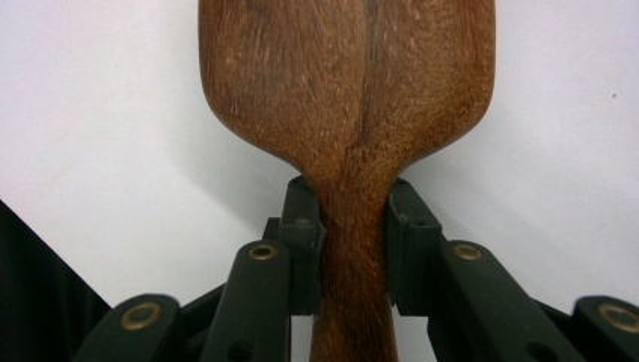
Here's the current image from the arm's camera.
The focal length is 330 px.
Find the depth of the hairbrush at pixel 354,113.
2.6 inches
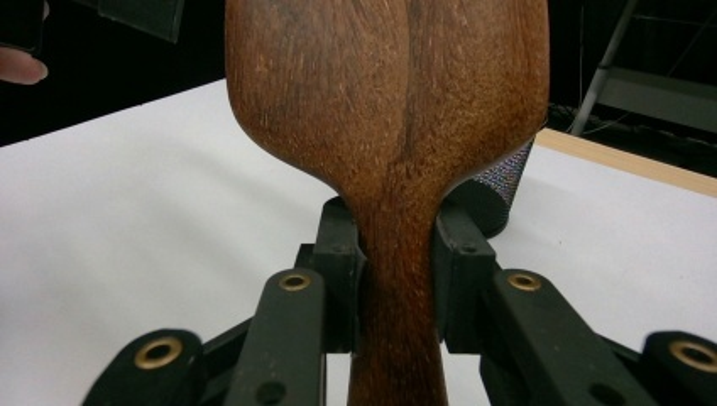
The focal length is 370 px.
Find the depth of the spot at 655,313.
9.6 inches
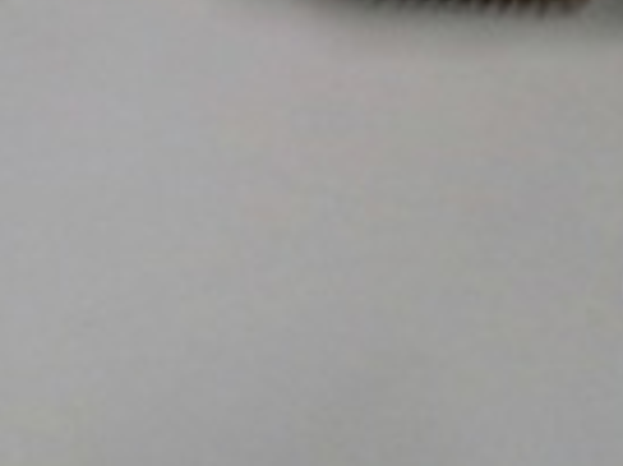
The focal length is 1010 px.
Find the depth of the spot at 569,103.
13.9 inches
